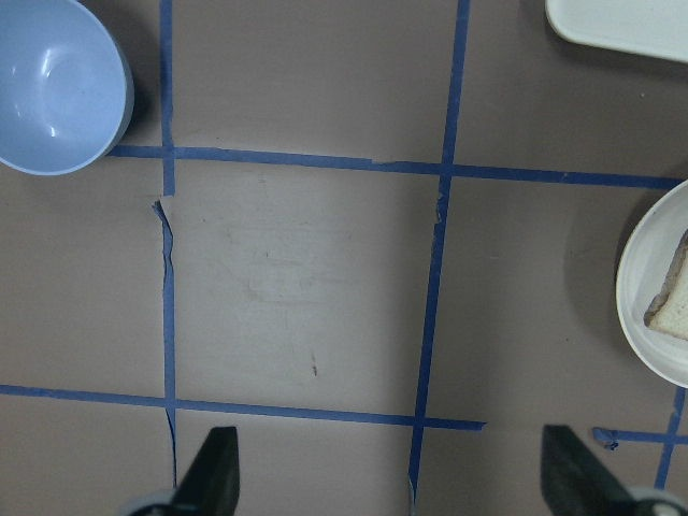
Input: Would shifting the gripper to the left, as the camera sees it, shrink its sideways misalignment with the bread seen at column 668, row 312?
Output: No
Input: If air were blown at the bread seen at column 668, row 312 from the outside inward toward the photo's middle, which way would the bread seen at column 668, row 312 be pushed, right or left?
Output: Left
